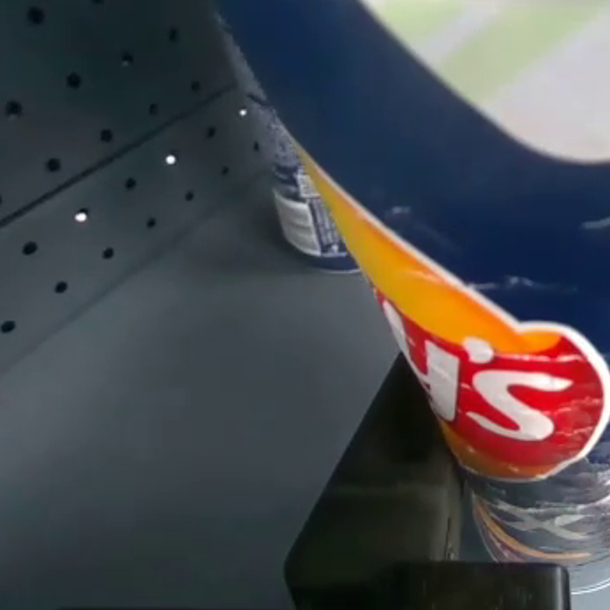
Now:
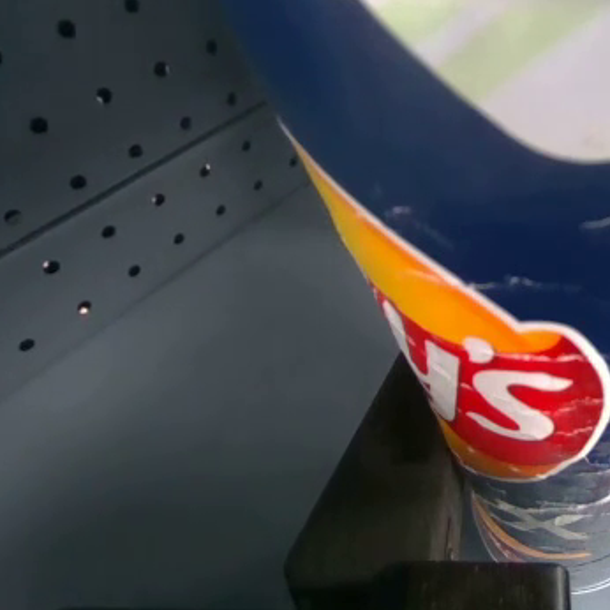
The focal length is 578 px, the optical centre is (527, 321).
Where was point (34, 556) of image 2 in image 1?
out of view
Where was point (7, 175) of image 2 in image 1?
out of view
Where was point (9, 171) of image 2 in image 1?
out of view
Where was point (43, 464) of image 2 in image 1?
out of view
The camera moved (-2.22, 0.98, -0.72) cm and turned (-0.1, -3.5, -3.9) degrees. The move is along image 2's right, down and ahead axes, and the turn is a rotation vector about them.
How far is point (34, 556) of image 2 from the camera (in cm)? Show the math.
Same point in image 1: out of view, so can't triangulate
Estimated depth ≈ 18.5 cm
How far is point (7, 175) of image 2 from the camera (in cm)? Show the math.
Same point in image 1: out of view, so can't triangulate
Estimated depth ≈ 18.9 cm
